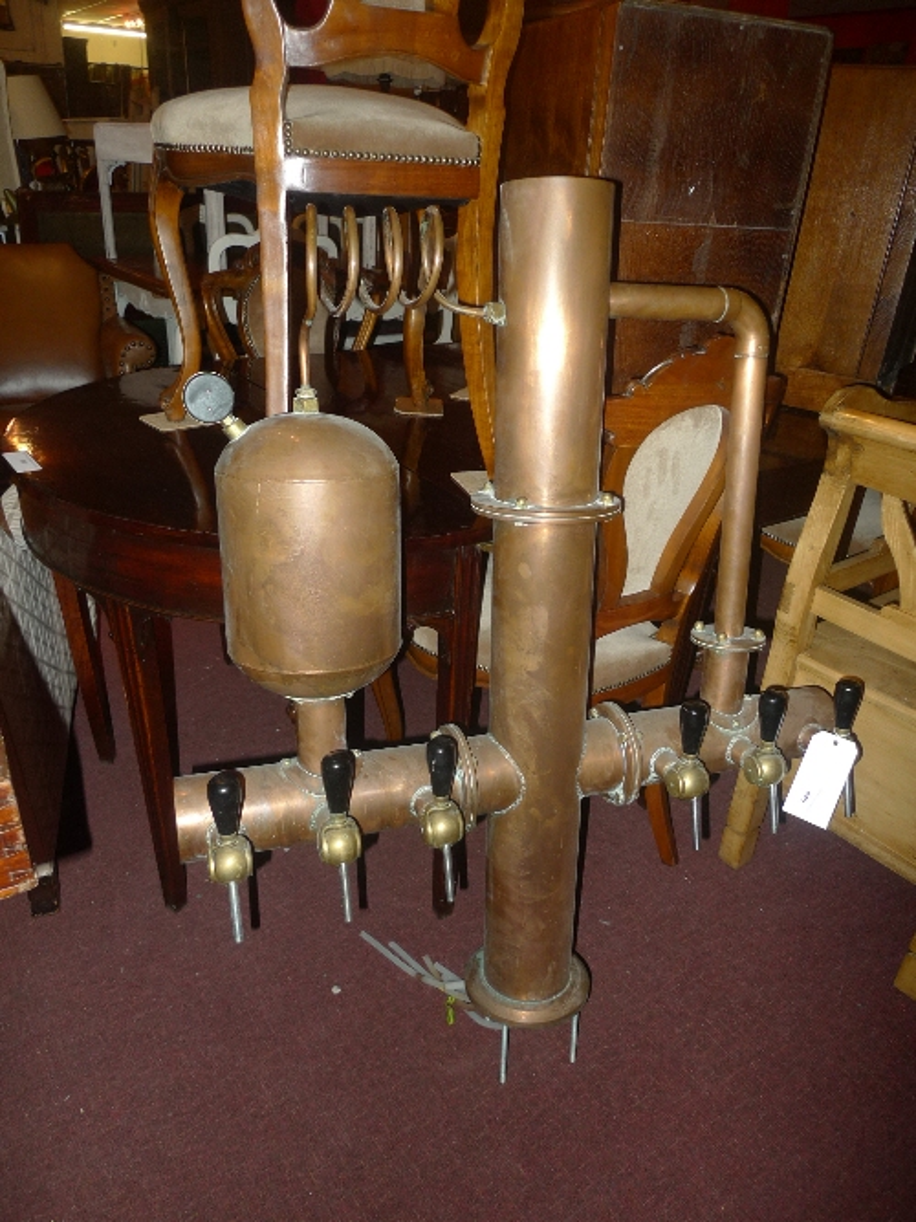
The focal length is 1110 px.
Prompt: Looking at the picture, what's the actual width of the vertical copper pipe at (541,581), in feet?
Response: 0.4 ft

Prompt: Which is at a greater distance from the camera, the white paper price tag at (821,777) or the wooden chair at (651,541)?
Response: The wooden chair

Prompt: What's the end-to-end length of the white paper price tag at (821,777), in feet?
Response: 0.4 ft

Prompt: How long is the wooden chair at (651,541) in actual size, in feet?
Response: 2.9 ft

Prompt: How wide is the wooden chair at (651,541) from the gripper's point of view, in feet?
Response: 1.3 ft

